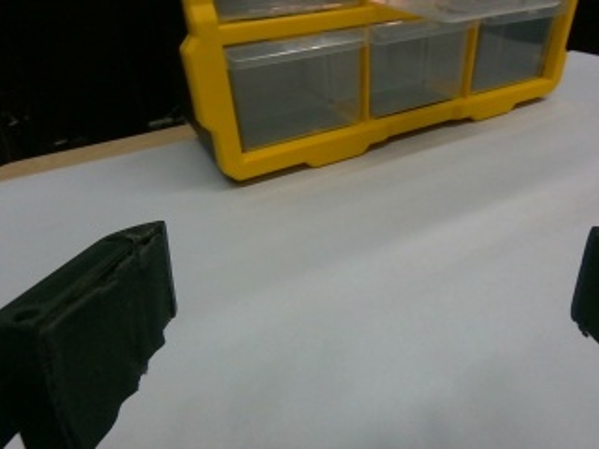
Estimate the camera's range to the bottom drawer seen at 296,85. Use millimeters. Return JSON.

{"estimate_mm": 320}

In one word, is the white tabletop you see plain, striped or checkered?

Plain

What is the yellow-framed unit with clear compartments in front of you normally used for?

It is used for storing and sorting small items.

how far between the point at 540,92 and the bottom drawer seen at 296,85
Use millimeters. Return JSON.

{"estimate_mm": 300}

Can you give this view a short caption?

Yellow organizer with clear drawers on a white table

